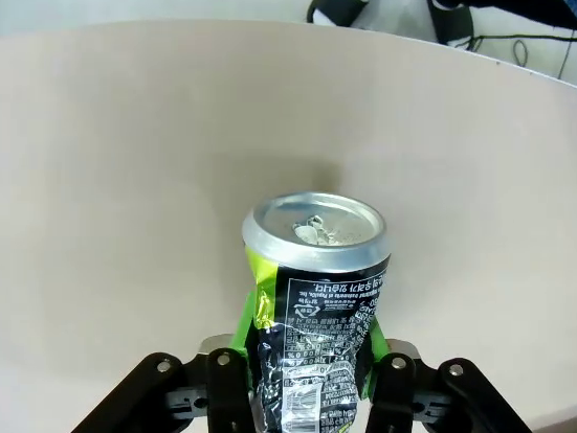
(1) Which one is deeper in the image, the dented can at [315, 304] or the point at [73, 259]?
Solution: the point at [73, 259]
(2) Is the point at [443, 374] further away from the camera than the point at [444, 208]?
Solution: no
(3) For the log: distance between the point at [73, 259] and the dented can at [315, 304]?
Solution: 13.2 cm
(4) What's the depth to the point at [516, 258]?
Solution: 20.3 cm
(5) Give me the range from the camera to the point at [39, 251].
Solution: 16.6 cm
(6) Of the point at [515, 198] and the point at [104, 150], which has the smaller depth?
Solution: the point at [104, 150]
